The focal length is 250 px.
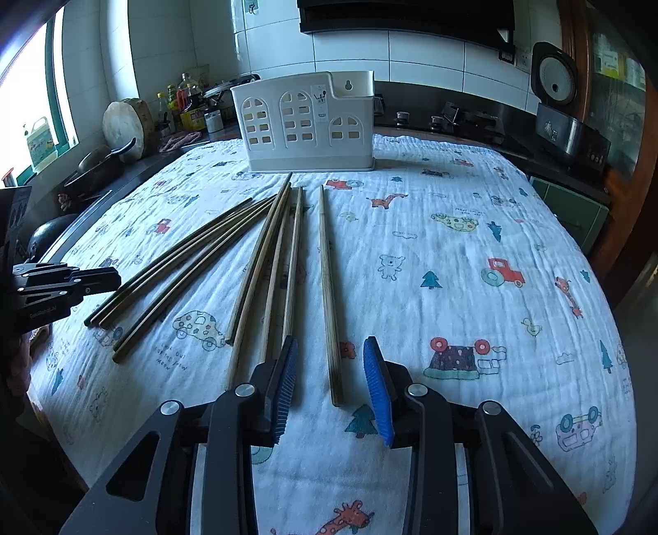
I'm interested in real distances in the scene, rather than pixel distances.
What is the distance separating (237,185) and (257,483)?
0.34m

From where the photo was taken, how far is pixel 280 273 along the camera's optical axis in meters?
0.19

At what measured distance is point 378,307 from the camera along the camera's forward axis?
16.4 centimetres

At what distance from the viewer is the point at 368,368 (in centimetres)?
10.7

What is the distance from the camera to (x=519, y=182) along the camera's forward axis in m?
0.32

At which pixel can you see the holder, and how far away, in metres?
[306,124], 0.283 metres

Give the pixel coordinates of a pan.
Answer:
(103, 171)

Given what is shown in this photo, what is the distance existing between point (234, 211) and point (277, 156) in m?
0.12

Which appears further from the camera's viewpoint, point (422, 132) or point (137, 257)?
point (422, 132)

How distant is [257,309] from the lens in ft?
0.55

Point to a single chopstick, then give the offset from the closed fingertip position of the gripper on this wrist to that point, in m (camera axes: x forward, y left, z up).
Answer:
(327, 280), offset (0.048, 0.001, 0.036)

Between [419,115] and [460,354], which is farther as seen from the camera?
[419,115]

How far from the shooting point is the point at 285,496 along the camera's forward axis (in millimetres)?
87

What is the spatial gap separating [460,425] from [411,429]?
17 mm

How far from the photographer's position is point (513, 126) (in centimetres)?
74.9

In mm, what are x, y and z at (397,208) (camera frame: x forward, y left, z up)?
(245, -70, 73)

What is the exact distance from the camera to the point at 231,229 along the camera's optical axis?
0.760ft

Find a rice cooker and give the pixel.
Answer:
[555, 82]

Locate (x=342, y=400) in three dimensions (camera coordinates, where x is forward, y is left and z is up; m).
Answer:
(0.122, -0.008, -0.063)

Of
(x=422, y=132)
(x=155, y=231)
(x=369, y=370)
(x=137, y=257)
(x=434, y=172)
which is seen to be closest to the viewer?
(x=369, y=370)

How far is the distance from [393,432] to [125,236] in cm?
38.6
